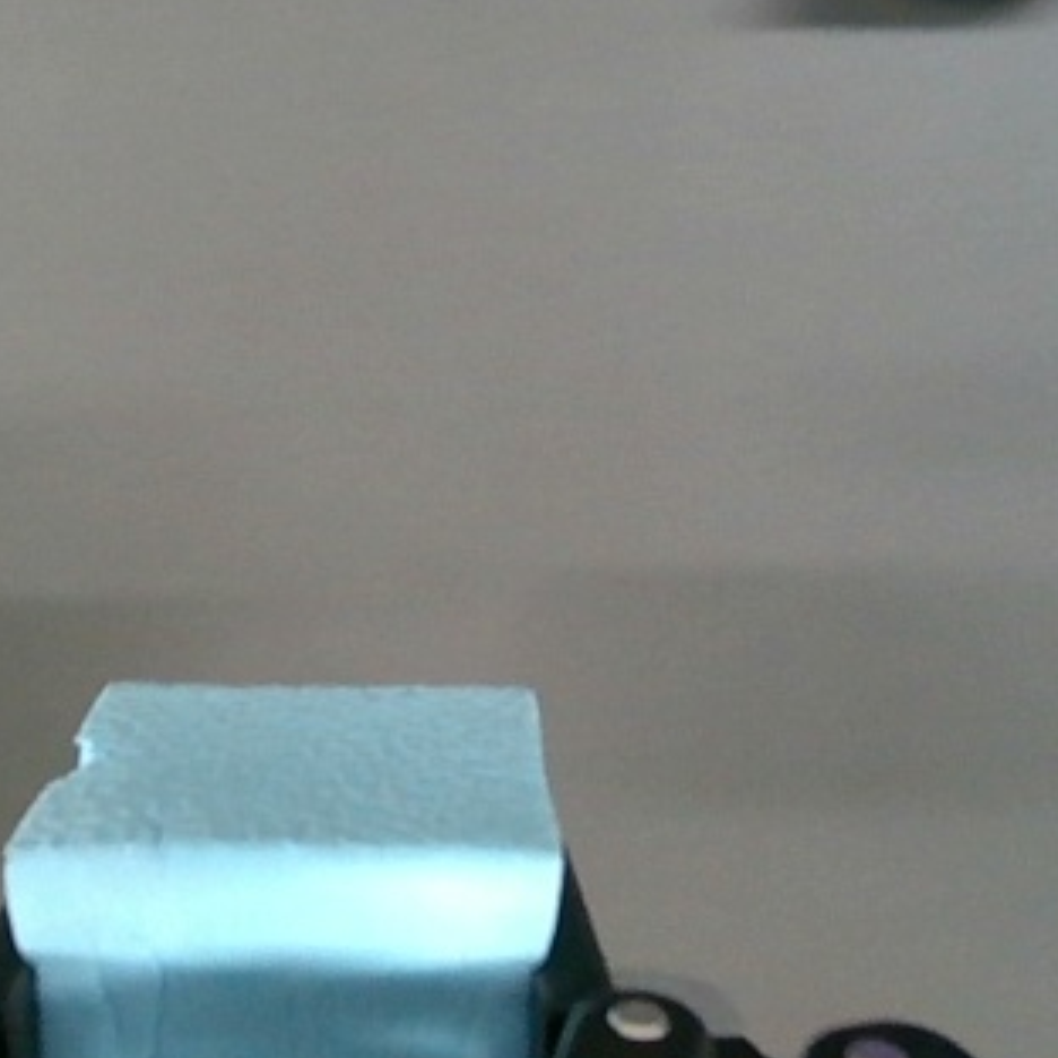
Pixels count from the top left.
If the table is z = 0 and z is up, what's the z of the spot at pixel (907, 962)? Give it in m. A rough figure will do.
Its height is 0.00 meters.
